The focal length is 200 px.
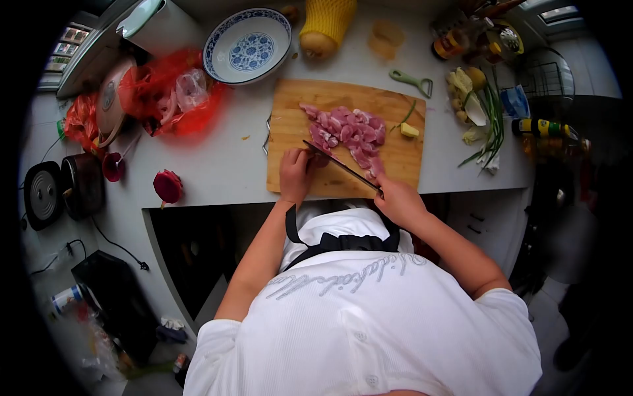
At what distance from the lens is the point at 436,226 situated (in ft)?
1.022

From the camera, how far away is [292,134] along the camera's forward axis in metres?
0.439

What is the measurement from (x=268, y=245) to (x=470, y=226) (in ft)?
3.996

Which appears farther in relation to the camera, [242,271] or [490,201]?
[490,201]

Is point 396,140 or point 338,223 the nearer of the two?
point 338,223

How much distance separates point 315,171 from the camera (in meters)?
0.469

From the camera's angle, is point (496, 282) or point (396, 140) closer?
point (496, 282)

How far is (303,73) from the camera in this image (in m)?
0.452

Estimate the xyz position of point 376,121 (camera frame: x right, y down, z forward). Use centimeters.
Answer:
(11.3, -17.8, 44.9)

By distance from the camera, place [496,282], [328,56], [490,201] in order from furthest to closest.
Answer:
[490,201]
[328,56]
[496,282]

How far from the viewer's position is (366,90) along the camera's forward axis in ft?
1.433

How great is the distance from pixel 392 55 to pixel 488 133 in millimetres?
370

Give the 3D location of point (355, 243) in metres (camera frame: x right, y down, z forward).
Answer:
(0.044, 0.078, 0.331)

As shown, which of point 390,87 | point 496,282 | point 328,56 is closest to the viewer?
point 496,282

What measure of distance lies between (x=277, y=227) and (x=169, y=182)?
323mm

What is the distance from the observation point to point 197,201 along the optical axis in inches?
19.52

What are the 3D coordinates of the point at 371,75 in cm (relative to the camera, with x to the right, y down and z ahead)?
(11.2, -31.7, 45.8)

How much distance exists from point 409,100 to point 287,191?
38.1 centimetres

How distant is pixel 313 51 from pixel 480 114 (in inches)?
18.78

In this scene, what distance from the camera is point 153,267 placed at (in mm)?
531

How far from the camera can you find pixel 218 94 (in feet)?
1.370

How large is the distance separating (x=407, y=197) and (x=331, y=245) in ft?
0.516

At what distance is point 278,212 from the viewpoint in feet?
1.411
